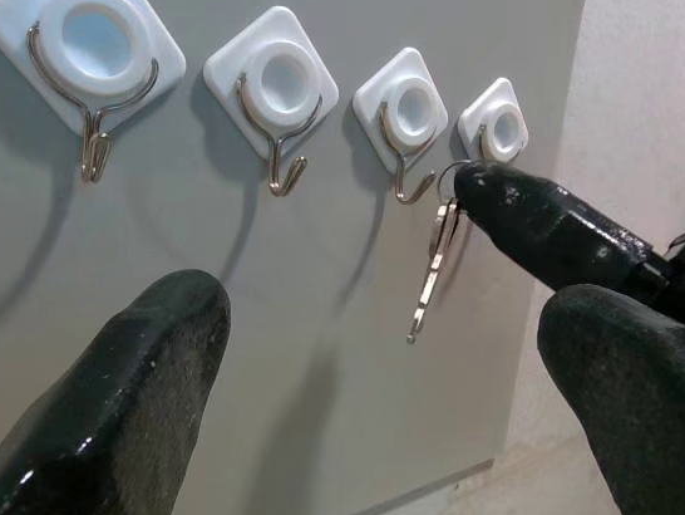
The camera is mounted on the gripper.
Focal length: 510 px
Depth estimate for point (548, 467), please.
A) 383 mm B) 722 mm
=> A
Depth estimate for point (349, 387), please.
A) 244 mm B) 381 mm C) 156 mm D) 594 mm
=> A
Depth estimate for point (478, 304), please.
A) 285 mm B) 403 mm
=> A
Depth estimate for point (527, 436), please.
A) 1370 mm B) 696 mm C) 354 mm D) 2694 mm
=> C
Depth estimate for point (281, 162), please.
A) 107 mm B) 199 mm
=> B
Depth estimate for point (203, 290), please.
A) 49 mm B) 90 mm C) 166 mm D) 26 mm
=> B
